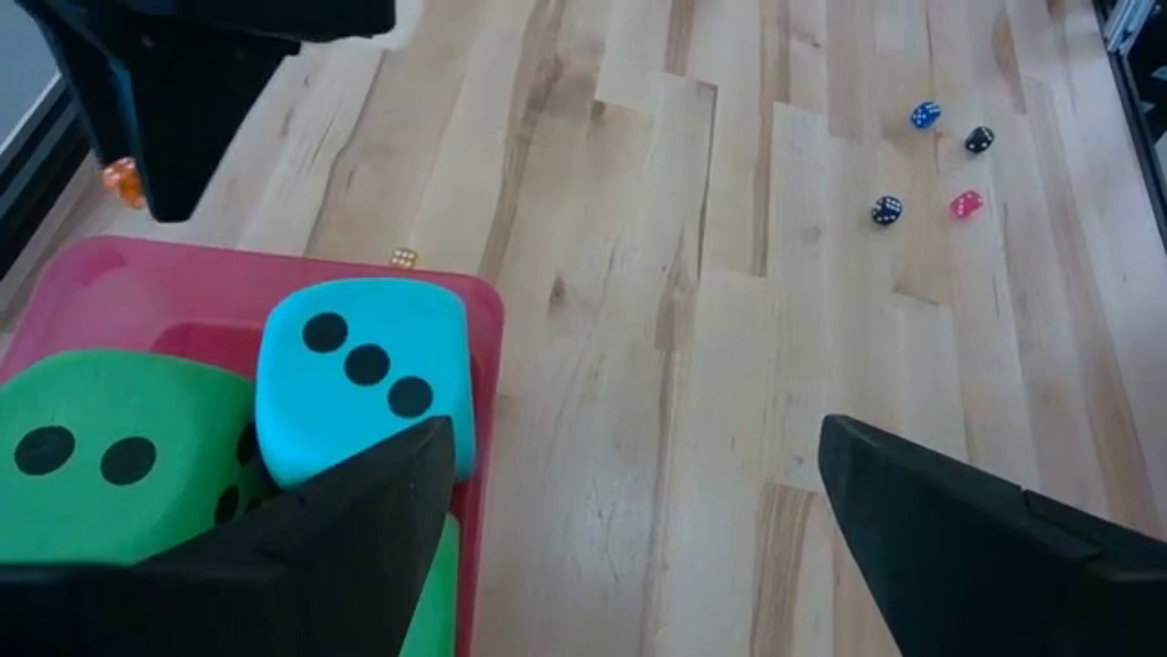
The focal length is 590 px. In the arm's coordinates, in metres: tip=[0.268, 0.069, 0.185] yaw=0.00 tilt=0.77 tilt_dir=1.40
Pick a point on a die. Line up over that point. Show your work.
Die: pixel (361, 371)
Spot straight below the gripper: (546, 531)
Error right in the picture ~ -0.080 m
Error up in the picture ~ 0.050 m
Picture right, in the arm's axes = (cos(yaw), sin(yaw)) = (cos(0.00), sin(0.00)) = (1.000, 0.000)
Picture up, in the arm's axes = (-sin(yaw), cos(yaw)) = (0.000, 1.000)
Move = error right * picture right + error up * picture up = -0.080 * (1.000, 0.000) + 0.050 * (0.000, 1.000) = (-0.080, 0.050) m
New position = tip + move = (0.268, 0.069) + (-0.080, 0.050) = (0.188, 0.119) m
Length of the move = sqrt((-0.080)**2 + 0.050**2) = 0.094 m
Lined up before the move (within 0.02 m)? 0.094 >= 0.02, so no
